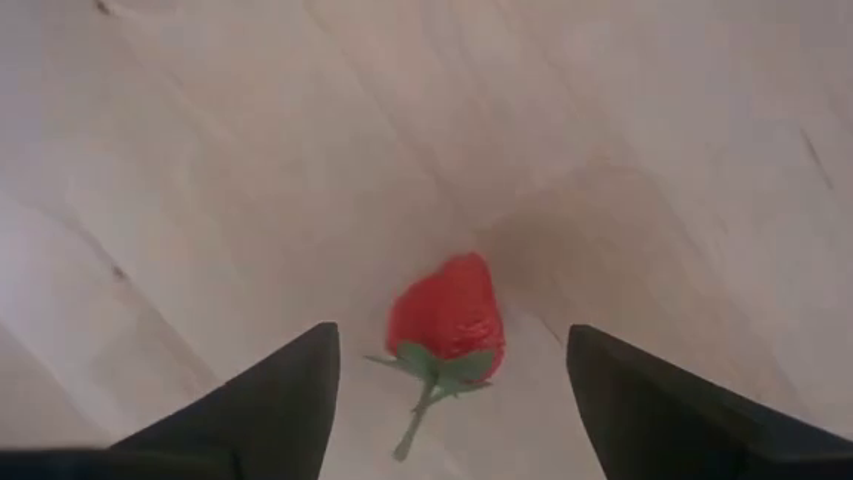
The distance separating the red strawberry seen at <447, 322> from the fingertips is 8 millimetres.
